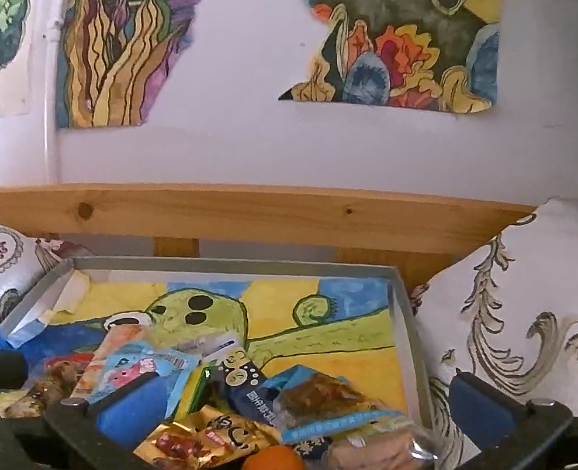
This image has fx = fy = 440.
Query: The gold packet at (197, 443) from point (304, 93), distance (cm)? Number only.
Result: 36.6
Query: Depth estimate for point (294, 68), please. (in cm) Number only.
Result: 45.5
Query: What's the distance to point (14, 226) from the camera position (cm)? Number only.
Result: 45.7
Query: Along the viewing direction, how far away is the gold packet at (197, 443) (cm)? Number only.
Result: 22.1
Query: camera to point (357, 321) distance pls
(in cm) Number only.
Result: 37.8
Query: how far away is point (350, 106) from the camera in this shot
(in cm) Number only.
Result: 45.7
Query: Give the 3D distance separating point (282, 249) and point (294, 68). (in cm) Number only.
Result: 19.8
